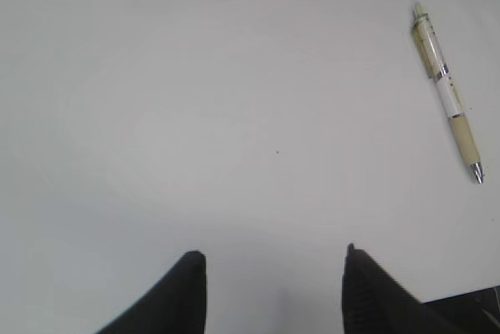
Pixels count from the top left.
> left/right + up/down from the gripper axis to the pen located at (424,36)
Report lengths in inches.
4.6 inches right, then 2.2 inches up
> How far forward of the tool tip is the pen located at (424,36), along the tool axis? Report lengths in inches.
9.3 inches
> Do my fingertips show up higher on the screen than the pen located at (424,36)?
no
